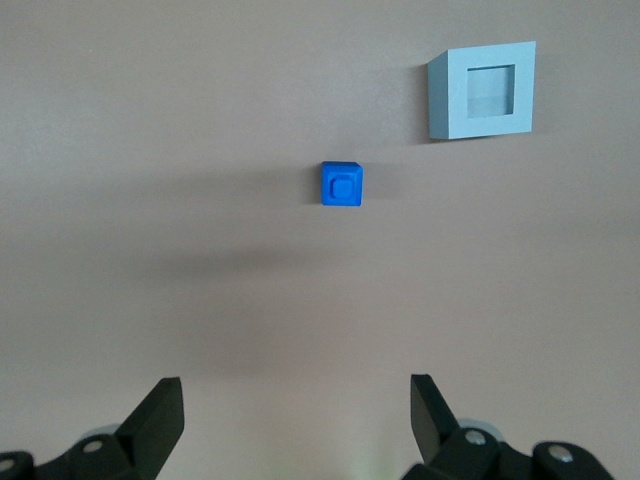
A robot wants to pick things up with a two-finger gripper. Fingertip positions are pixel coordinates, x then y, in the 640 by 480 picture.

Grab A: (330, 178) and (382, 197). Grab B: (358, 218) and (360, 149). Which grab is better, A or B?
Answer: B

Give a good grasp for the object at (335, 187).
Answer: [[313, 183], [369, 185]]

